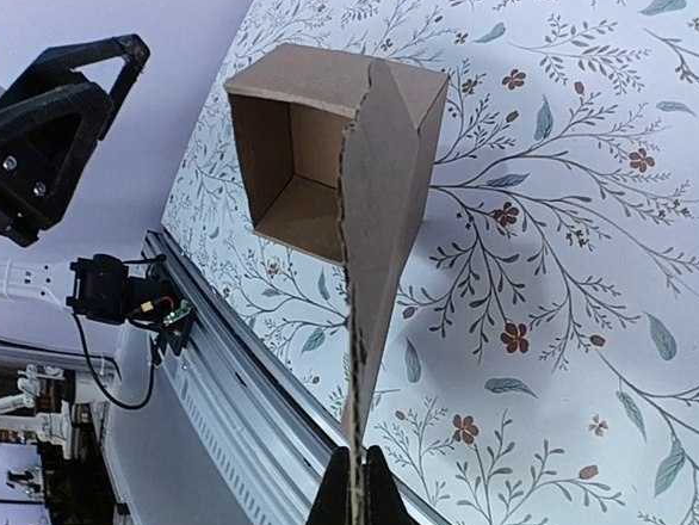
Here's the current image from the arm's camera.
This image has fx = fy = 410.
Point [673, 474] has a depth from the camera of 136 mm.
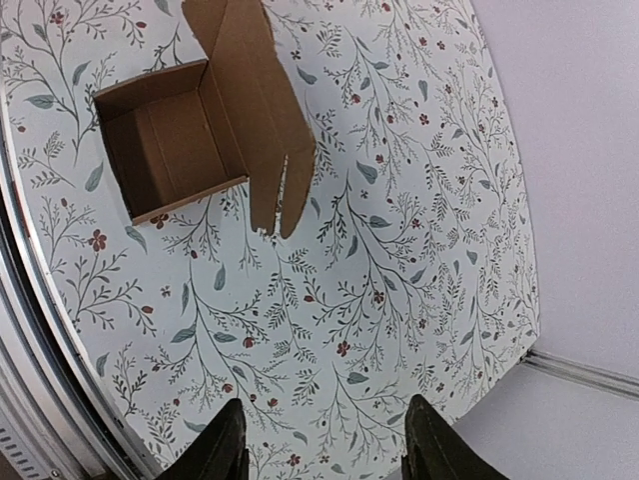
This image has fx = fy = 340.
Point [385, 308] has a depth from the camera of 415 mm.
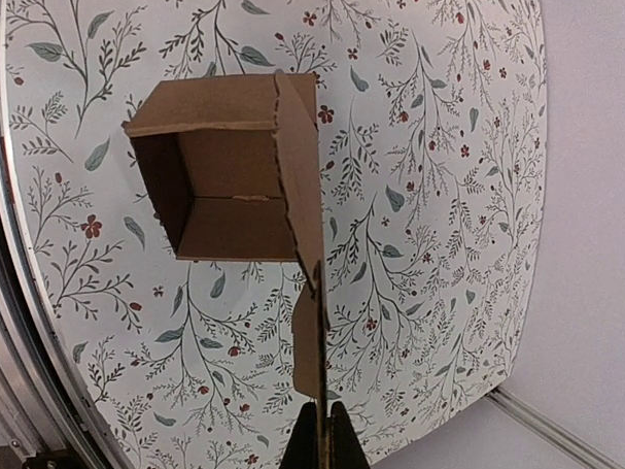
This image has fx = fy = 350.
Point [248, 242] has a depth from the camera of 243 mm.
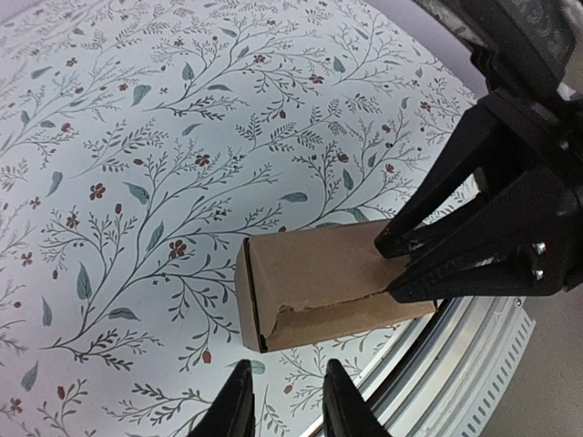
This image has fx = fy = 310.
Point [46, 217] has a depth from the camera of 226 mm.
